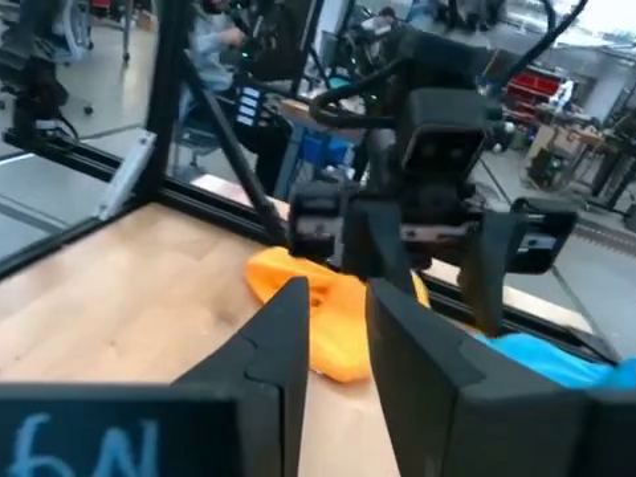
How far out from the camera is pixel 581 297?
3.136 metres

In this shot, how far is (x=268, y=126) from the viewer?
1802mm

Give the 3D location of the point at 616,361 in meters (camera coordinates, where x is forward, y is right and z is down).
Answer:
(0.623, 0.425, 0.175)

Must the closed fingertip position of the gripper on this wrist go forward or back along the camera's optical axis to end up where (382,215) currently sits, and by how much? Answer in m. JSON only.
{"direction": "forward", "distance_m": 0.154}

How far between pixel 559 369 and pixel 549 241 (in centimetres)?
32.3

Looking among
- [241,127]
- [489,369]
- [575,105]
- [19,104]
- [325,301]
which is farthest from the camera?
[575,105]

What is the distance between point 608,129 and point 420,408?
242.84 inches

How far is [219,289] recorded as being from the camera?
521mm

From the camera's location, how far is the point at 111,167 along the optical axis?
67.6 cm

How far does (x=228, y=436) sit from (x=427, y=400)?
0.135 ft

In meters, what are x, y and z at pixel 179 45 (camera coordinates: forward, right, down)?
(0.567, -0.189, -0.262)

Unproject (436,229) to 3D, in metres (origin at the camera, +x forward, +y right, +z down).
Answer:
(0.288, 0.078, -0.006)

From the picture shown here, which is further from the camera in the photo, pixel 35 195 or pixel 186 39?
pixel 35 195

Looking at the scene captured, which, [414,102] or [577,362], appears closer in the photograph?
[414,102]

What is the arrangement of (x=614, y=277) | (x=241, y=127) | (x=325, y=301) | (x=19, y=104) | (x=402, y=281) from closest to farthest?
(x=402, y=281) → (x=325, y=301) → (x=19, y=104) → (x=241, y=127) → (x=614, y=277)

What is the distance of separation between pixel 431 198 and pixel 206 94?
415 mm

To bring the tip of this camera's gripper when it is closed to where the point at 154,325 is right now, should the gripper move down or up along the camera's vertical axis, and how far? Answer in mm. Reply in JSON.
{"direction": "down", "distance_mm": 72}

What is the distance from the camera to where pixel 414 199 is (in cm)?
28.3

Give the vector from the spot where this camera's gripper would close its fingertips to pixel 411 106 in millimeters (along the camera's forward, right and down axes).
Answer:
(152, 52, -99)

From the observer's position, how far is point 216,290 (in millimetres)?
516

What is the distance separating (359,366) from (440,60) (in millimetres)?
308

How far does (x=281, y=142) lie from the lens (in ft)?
6.198

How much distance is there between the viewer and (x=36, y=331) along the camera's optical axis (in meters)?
0.379

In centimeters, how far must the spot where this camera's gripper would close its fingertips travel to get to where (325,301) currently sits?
42.5

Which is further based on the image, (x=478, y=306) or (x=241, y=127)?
(x=241, y=127)

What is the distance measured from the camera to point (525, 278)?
3123mm

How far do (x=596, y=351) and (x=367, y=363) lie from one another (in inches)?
15.53
